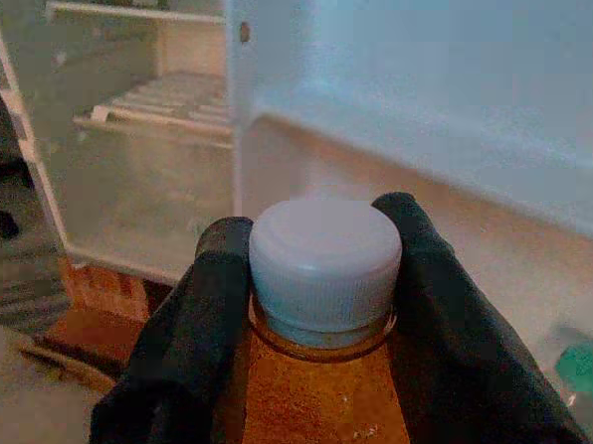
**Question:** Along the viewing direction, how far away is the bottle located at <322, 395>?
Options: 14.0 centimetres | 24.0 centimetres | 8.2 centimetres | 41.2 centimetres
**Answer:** 8.2 centimetres

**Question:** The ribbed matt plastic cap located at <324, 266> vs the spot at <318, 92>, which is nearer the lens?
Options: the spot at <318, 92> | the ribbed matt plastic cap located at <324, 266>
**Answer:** the ribbed matt plastic cap located at <324, 266>

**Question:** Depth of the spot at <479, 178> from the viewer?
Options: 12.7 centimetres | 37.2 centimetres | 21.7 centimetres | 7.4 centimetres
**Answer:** 21.7 centimetres

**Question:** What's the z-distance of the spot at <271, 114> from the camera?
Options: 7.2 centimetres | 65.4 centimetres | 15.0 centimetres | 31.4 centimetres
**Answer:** 31.4 centimetres

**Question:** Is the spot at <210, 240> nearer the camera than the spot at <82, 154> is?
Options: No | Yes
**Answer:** Yes

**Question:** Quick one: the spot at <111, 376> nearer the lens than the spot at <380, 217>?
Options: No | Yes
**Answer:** No

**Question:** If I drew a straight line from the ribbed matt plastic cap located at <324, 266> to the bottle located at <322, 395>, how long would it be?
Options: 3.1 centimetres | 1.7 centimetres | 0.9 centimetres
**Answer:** 3.1 centimetres

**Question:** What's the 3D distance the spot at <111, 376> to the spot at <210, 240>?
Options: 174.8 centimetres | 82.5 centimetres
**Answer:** 82.5 centimetres

